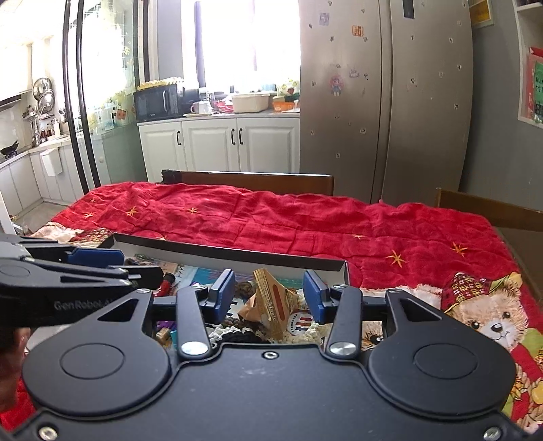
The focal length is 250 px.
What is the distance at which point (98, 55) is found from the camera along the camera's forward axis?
54.36 inches

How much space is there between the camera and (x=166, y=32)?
1.74 m

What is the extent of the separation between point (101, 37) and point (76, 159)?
1076 mm

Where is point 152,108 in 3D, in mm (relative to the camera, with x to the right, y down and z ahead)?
(-931, -840, 1742)

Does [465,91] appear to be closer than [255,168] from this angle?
Yes

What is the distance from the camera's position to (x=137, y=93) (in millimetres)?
1708

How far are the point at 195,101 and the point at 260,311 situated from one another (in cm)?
203.8

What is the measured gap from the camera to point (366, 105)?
1068mm

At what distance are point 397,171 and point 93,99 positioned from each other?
2.12 meters

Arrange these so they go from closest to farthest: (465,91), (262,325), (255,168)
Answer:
1. (262,325)
2. (465,91)
3. (255,168)

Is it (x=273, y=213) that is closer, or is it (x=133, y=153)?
(x=273, y=213)

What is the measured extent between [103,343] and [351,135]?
1263mm

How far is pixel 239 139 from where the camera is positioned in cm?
168.4

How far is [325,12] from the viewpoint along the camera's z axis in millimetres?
889

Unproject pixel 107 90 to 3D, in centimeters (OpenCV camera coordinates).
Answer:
(-133.2, -100.9, 158.1)

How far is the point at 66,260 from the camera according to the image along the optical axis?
14.7 cm

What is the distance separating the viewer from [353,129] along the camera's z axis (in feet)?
3.75

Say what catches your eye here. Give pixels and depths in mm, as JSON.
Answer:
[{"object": "brown paper packet", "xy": [274, 302], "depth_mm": 196}]
